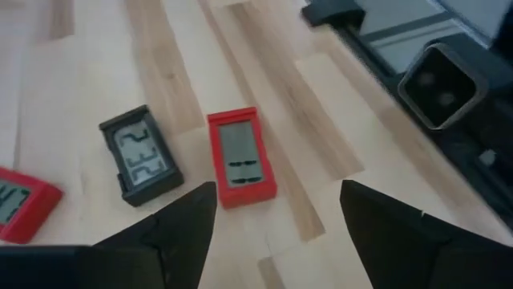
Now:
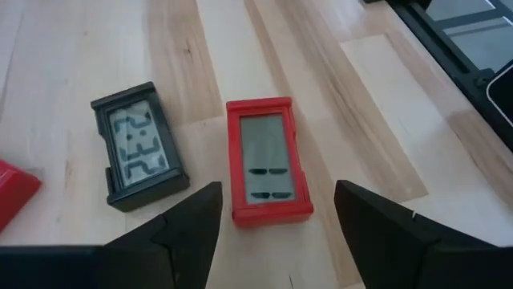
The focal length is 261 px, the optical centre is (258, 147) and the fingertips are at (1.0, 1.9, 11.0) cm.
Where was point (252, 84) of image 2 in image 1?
[225, 99]
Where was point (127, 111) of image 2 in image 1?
[129, 129]
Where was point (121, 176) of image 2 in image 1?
[130, 179]
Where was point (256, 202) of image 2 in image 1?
[235, 186]
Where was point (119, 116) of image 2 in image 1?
[123, 134]
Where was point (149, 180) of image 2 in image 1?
[152, 179]
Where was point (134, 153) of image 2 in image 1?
[138, 161]
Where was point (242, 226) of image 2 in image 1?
[226, 204]
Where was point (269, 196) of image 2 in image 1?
[245, 181]
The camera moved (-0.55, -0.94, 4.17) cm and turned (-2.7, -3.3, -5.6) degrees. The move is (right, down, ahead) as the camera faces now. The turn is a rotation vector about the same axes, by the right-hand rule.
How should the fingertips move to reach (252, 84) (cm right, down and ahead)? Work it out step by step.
Same point in image 1: (225, 99)
Lens distortion: small
Corrected for the turn = (225, 99) rotated by (2.7, 3.3, 5.6) degrees = (245, 84)
Shift in x = 245 - 252 = -7 px, too small to triangulate
Depth ~ 16.5 cm
Right of the camera = (x - centre x) * depth / focal length = (252 - 258) * 16.5 / 261 = -0.4 cm
Down from the camera = (y - centre y) * depth / focal length = (84 - 147) * 16.5 / 261 = -4.0 cm
From the fingertips = (right, down, depth) - fingertips = (-0.4, -4.0, 16.5) - (1.0, 1.9, 11.0) = (-1.4, -5.9, 5.5) cm
Between the fingers? no
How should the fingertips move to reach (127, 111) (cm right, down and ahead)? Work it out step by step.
Same point in image 1: (129, 129)
Lens distortion: small
Corrected for the turn = (129, 129) rotated by (2.7, 3.3, 5.6) degrees = (149, 106)
Shift in x = 149 - 127 = 22 px
Pixels from centre = 149 - 258 = -109 px
Depth = (focal length * move right - pixels from centre * move ahead) / shift = (261 * (-0.55) - (-109) * 4.17) / 22 = (-143.55 - (-454.53)) / 22 = 310.98 / 22 = 14.1 cm
Right of the camera = (x - centre x) * depth / focal length = (127 - 258) * 14.1 / 261 = -7.1 cm
Down from the camera = (y - centre y) * depth / focal length = (111 - 147) * 14.1 / 261 = -1.9 cm
From the fingertips = (right, down, depth) - fingertips = (-7.1, -1.9, 14.1) - (1.0, 1.9, 11.0) = (-8.1, -3.8, 3.1) cm
Between the fingers? no
